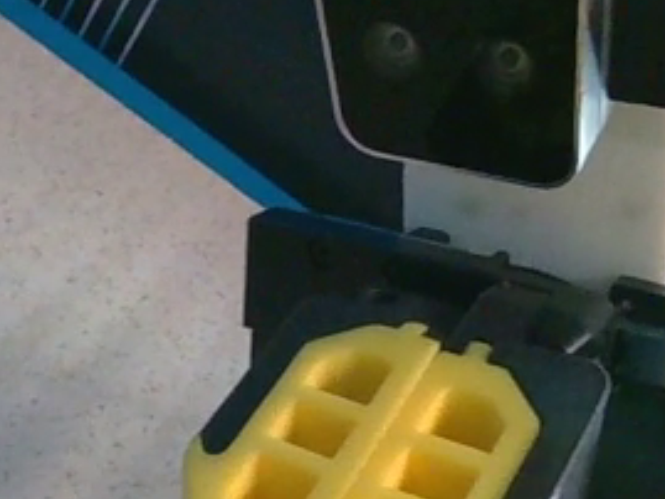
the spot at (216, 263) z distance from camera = 62 cm
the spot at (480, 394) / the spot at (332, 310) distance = 3 cm
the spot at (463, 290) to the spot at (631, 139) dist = 4 cm
